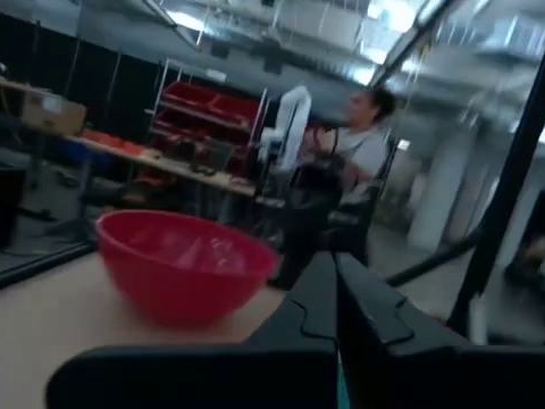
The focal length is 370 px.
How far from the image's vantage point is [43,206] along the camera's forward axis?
3.443m

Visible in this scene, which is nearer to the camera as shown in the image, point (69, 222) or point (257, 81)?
point (69, 222)

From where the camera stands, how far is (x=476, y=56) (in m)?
4.070

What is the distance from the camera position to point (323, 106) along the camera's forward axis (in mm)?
4298

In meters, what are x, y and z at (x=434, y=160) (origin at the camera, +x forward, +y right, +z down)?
(4.390, 2.010, -0.543)

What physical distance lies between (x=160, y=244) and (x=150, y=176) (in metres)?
2.645

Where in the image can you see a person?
(359, 125)

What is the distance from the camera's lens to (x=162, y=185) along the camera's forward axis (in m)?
2.992

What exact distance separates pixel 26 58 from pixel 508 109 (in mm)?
5196

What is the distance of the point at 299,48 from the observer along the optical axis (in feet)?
13.840

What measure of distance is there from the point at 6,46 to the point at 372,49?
12.247 feet

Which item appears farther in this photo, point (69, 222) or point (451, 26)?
point (451, 26)

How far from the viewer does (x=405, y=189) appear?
14.802 feet

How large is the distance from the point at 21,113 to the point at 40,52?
1.376 meters

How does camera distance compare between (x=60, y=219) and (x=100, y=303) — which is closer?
(x=100, y=303)

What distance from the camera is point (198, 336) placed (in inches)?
20.02

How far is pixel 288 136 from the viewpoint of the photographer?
2.780 metres

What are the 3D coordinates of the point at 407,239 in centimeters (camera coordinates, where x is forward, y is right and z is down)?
(456.2, 172.6, 44.4)
